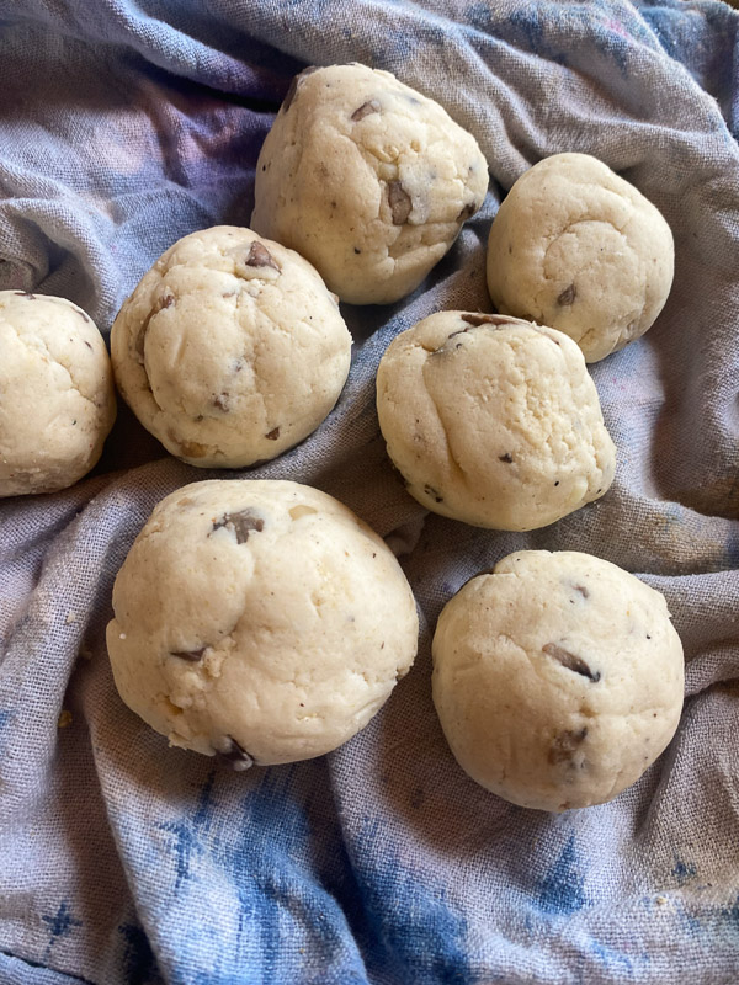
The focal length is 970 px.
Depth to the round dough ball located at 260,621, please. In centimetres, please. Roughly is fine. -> 20 cm
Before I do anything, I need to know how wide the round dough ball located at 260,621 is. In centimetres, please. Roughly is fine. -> 6 cm
